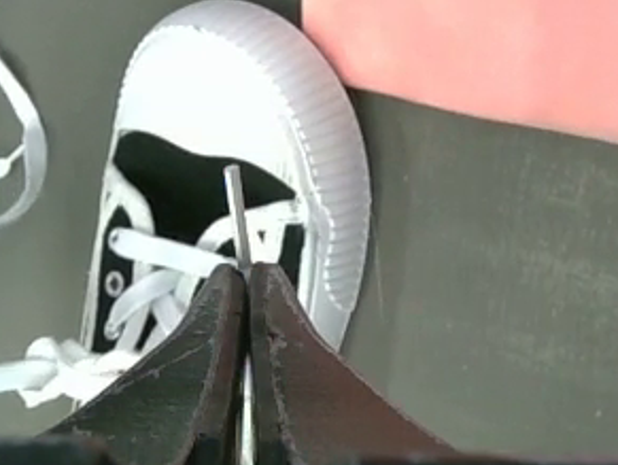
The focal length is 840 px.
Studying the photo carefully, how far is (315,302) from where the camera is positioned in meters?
0.282

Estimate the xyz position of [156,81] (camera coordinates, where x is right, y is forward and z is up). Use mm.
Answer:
(-53, 281, 52)

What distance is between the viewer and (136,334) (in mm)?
281

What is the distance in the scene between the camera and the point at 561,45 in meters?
0.235

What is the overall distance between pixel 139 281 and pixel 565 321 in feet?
0.464

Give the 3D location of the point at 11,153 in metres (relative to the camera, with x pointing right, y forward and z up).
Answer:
(-0.140, 0.383, 0.037)

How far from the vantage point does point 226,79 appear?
0.879ft

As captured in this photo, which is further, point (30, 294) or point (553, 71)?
point (30, 294)

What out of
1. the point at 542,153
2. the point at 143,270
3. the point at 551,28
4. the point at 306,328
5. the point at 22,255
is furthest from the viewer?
the point at 22,255

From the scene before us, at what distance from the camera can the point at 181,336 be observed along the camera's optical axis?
10.7cm

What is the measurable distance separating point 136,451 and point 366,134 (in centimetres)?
22.7

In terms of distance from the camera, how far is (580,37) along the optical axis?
23.2 centimetres

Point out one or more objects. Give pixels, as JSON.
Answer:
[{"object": "loose lace", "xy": [32, 162]}]

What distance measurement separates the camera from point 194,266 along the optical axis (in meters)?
0.277

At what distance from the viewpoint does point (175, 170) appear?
286mm

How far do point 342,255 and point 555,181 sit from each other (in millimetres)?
73

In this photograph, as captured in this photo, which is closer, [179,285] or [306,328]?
[306,328]

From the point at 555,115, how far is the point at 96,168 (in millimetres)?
200
